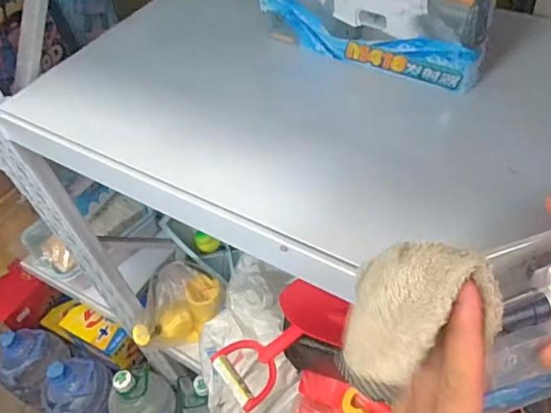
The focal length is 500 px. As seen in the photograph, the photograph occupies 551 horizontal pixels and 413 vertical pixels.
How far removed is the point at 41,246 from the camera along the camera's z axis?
1.277 metres

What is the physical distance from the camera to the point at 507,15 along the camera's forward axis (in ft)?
2.225

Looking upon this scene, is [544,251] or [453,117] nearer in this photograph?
[544,251]

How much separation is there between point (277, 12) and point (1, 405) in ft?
5.924

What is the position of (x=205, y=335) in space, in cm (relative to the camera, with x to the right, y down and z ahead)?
(-14.8, 27.5, 107.0)

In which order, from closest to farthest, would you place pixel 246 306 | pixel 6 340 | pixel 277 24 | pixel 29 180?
pixel 277 24 → pixel 29 180 → pixel 246 306 → pixel 6 340

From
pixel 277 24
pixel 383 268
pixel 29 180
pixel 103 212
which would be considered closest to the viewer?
pixel 383 268

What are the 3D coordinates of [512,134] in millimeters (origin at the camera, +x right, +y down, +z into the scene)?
(325, -100, 666)

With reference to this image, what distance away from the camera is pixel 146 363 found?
1.541 meters

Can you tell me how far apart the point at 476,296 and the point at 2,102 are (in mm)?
675

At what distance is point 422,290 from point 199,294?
0.939m

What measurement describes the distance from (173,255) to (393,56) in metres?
0.858

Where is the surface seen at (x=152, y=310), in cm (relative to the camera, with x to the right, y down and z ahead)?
(-26.7, 22.8, 110.8)

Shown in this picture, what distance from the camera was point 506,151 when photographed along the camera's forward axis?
0.677 m

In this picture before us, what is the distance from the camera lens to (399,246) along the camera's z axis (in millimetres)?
251

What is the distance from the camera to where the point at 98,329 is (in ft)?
5.077

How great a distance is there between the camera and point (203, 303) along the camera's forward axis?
44.53 inches

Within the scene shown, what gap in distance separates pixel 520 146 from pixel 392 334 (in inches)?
21.21

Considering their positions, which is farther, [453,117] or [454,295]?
[453,117]

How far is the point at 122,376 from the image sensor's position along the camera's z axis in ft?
4.544

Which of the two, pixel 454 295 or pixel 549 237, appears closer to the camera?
pixel 454 295

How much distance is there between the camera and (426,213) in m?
0.770

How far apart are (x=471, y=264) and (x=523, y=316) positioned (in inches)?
3.44
